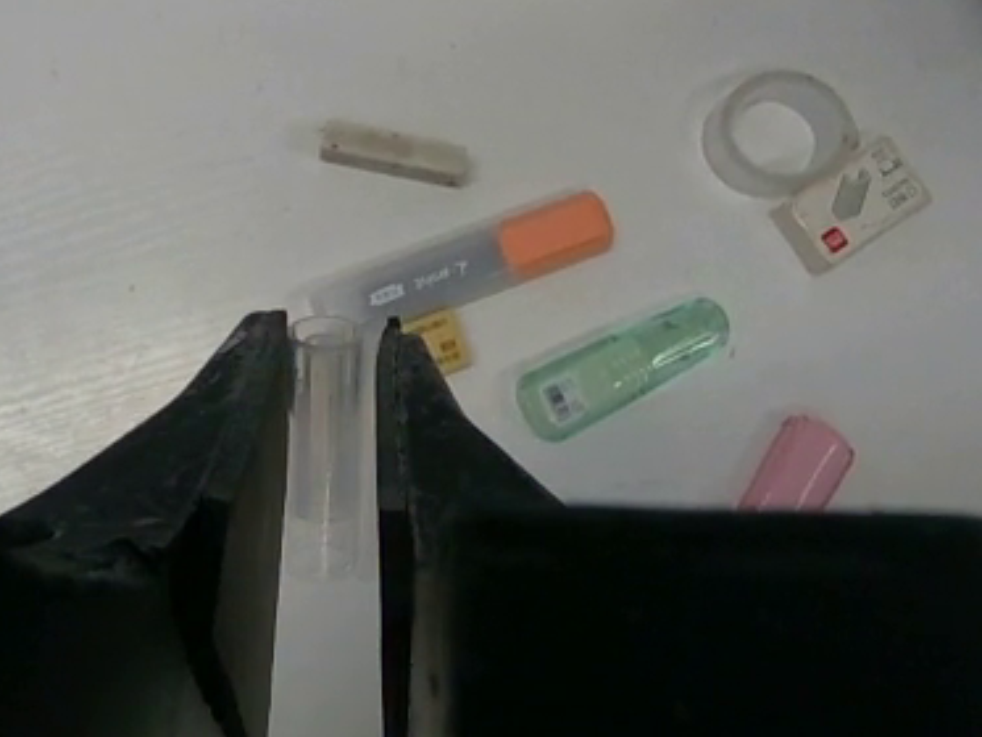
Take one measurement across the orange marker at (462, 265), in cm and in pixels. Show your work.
Real size ≈ 2.5 cm
Edge pixels: (451, 234), (474, 299)
Size in the image = √((474 - 451)² + (299 - 234)²) = 69 px
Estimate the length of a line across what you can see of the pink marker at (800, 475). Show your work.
Real size ≈ 2.8 cm
Edge pixels: (767, 457), (834, 494)
Size in the image = √((834 - 767)² + (494 - 457)²) = 77 px
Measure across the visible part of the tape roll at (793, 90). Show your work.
Real size ≈ 5.5 cm
Edge pixels: (716, 174), (836, 94)
Size in the image = √((836 - 716)² + (174 - 94)²) = 144 px
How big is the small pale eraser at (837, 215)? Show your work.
Real size ≈ 5.5 cm
Edge pixels: (792, 248), (906, 168)
Size in the image = √((906 - 792)² + (248 - 168)²) = 139 px
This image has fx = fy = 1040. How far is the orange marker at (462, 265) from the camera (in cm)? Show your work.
Distance from the camera = focal length · real size / size in the image = 1040 · 2.5 / 69 = 37.7 cm
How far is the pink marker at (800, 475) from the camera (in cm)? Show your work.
Distance from the camera = focal length · real size / size in the image = 1040 · 2.8 / 77 = 37.8 cm
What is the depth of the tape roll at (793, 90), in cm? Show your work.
Distance from the camera = focal length · real size / size in the image = 1040 · 5.5 / 144 = 39.7 cm
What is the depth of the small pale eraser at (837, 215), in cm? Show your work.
Distance from the camera = focal length · real size / size in the image = 1040 · 5.5 / 139 = 41.2 cm
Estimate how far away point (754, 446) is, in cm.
38.8
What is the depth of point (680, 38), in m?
0.421
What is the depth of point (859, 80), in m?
0.424
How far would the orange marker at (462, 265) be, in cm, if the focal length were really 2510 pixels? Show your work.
Distance from the camera = focal length · real size / size in the image = 2510 · 2.5 / 69 = 90.9 cm
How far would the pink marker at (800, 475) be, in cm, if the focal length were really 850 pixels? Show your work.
Distance from the camera = focal length · real size / size in the image = 850 · 2.8 / 77 = 30.9 cm
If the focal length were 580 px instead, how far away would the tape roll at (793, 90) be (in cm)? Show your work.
Distance from the camera = focal length · real size / size in the image = 580 · 5.5 / 144 = 22.2 cm
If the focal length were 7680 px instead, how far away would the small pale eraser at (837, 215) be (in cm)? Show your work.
Distance from the camera = focal length · real size / size in the image = 7680 · 5.5 / 139 = 303.9 cm
